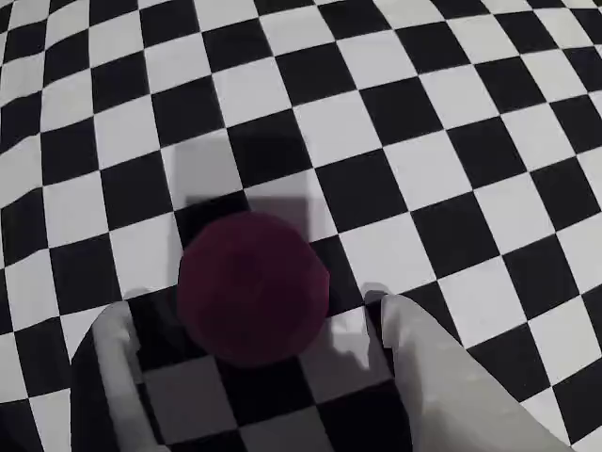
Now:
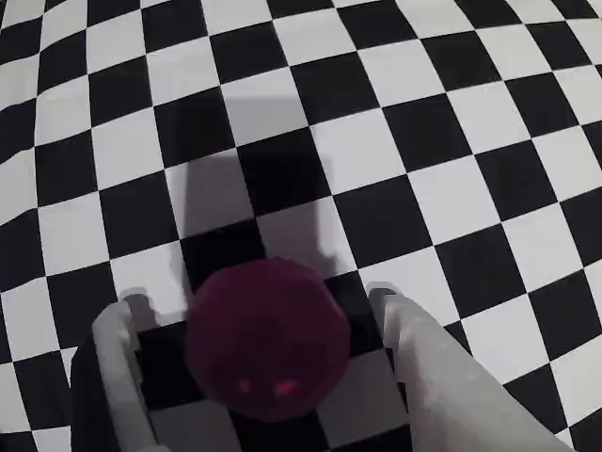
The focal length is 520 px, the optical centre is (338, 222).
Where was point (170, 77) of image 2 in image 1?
[167, 68]
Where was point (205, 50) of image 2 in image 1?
[197, 44]
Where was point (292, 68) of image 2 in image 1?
[276, 58]
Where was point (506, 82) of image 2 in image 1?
[475, 65]
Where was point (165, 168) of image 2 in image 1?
[161, 148]
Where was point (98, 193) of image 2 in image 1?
[99, 172]
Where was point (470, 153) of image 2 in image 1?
[442, 128]
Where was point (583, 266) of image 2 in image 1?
[555, 231]
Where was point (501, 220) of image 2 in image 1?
[473, 188]
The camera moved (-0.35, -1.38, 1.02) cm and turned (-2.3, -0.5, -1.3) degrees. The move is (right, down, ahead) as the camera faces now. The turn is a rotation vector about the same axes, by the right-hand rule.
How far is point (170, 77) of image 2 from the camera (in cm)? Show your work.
Match in image 1: (167, 68)
Lens distortion: too large to triangulate
Depth by eye: about 14.0 cm
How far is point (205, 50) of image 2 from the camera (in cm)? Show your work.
Match in image 1: (197, 44)
Lens distortion: too large to triangulate
Depth by eye: about 14.3 cm
